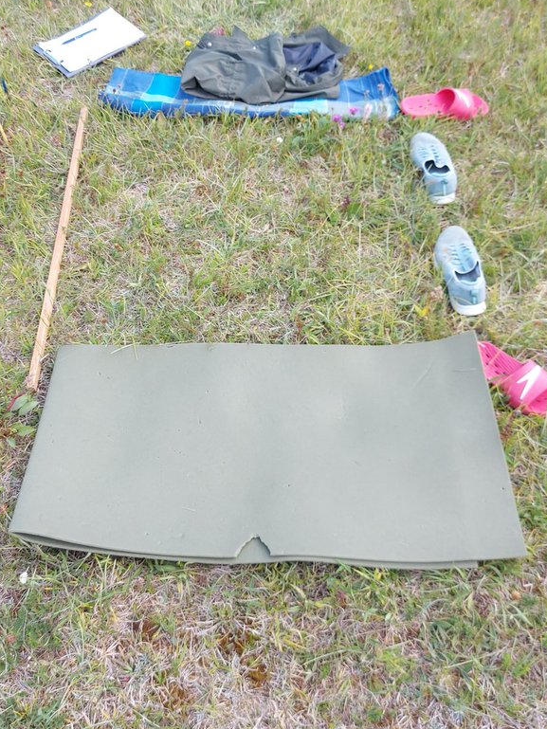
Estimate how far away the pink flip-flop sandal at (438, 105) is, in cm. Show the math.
Opposite edges: (400, 101), (488, 105)
Actual size across the line of sight ~ 35.9 cm
Apparent size = sqrt((488 - 400)**2 + (105 - 101)**2) = 88 px
Focal length ~ 660 px
Depth = focal length * actual size / apparent size = 660 * 35.9 / 88 = 269.2 cm
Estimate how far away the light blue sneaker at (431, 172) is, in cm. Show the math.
Opposite edges: (418, 132), (451, 202)
Actual size across the line of sight ~ 29.0 cm
Apparent size = sqrt((451 - 418)**2 + (202 - 132)**2) = 77 px
Depth = focal length * actual size / apparent size = 660 * 29.0 / 77 = 248.6 cm
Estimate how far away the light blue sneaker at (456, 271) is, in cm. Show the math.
Opposite edges: (444, 229), (478, 315)
Actual size across the line of sight ~ 30.9 cm
Apparent size = sqrt((478 - 444)**2 + (315 - 229)**2) = 92 px
Depth = focal length * actual size / apparent size = 660 * 30.9 / 92 = 221.7 cm
